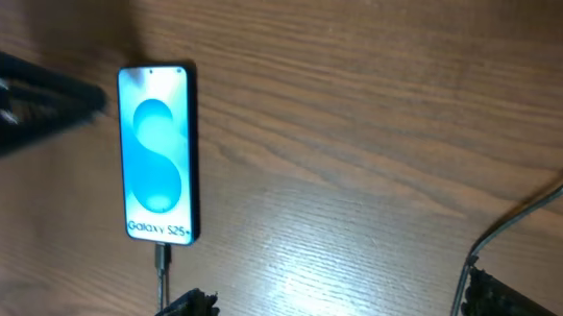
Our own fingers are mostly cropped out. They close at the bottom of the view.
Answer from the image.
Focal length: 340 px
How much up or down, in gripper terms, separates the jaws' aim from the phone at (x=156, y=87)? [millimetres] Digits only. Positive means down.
-29
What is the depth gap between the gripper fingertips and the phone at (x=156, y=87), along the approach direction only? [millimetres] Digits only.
221
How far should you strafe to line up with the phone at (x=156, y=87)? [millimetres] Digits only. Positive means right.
-145
